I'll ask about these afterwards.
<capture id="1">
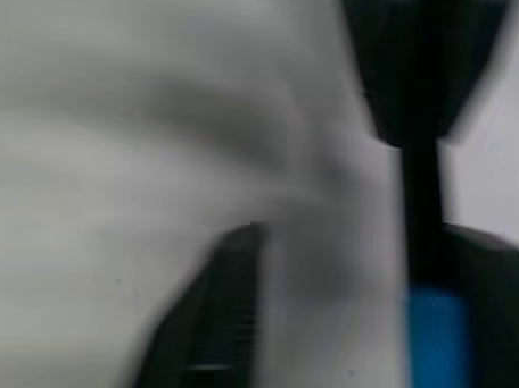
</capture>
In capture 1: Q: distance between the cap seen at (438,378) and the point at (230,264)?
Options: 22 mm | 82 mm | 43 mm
43 mm
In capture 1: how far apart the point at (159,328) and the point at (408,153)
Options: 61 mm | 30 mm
61 mm
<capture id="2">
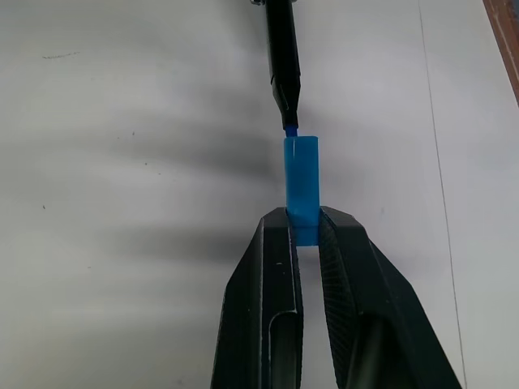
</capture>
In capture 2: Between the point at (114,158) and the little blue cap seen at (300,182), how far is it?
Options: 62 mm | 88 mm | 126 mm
88 mm
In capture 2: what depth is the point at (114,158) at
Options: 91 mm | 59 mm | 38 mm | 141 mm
141 mm
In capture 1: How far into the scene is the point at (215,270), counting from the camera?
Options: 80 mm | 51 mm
80 mm
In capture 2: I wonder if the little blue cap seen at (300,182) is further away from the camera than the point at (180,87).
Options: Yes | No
No
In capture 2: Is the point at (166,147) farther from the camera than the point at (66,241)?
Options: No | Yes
Yes
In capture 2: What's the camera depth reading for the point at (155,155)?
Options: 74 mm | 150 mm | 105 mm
150 mm
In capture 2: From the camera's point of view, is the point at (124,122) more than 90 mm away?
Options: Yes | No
Yes
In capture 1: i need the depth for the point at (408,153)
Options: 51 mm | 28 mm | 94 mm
94 mm
